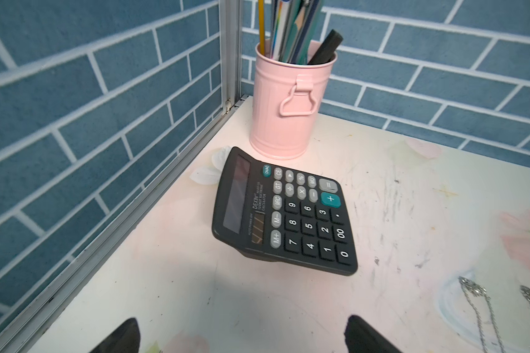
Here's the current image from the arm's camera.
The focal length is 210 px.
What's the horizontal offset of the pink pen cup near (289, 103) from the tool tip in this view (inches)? That's 2.2 in right.
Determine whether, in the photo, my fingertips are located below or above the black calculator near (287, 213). The fingertips appear below the black calculator near (287, 213) in the photo.
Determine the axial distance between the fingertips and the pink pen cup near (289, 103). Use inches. The pink pen cup near (289, 103) is 8.0 in ahead.
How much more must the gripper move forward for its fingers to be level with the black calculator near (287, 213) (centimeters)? Approx. 12.3 cm.
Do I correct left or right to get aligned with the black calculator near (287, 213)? The answer is right.
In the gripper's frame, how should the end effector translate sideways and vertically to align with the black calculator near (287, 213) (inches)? To center the black calculator near (287, 213) on the tool axis, the gripper moves 1.8 in right and 0.8 in down.
